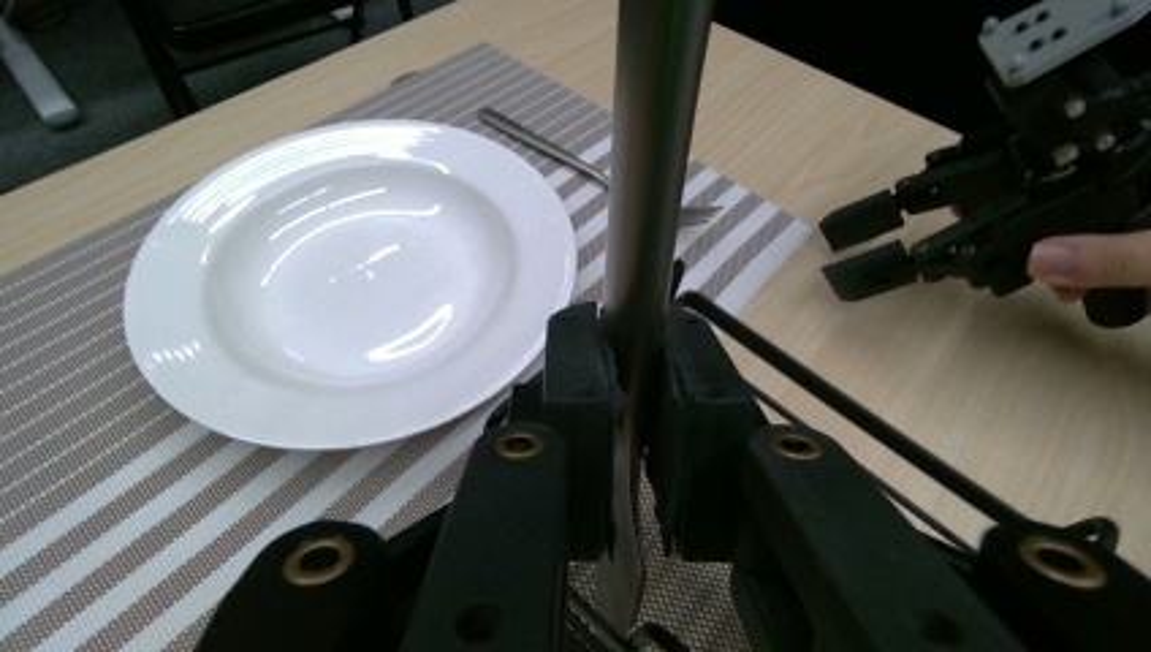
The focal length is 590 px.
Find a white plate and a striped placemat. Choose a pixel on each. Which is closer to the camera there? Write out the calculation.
White plate: at (354, 273), depth ≈ 31.5 cm
Striped placemat: at (145, 503), depth ≈ 24.5 cm
Depths: 24.5 < 31.5
Answer: striped placemat
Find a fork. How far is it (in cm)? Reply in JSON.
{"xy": [514, 129], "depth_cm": 40.6}
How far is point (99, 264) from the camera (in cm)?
32.0
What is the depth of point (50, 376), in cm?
27.7
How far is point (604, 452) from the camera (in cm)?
7.7
